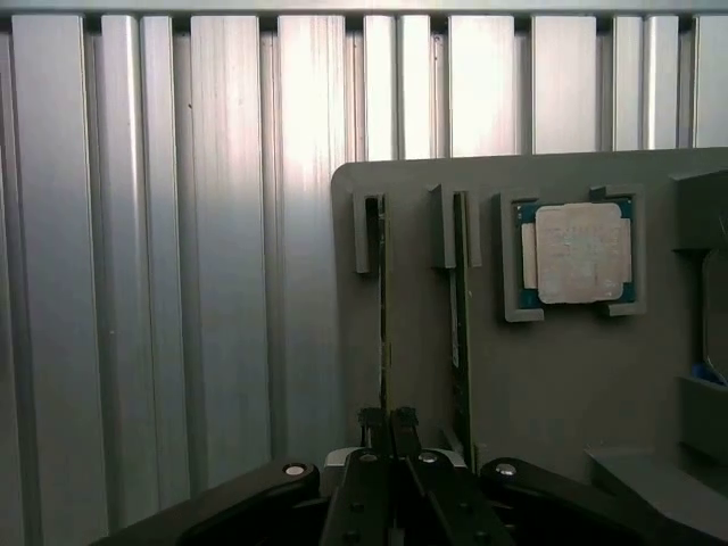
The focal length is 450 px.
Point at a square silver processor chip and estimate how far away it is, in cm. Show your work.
Pixel: (582, 238)
Edge pixels: (581, 204), (584, 303)
Apparent span = √((584 − 581)² + (303 − 204)²) = 99 px
True span ≈ 4.3 cm
Distance from the camera = focal length × true span ÷ apparent span = 450 × 4.3 ÷ 99 = 19.5 cm
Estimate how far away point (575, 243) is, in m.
0.193
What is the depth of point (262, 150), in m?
0.210
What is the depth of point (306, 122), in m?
0.208
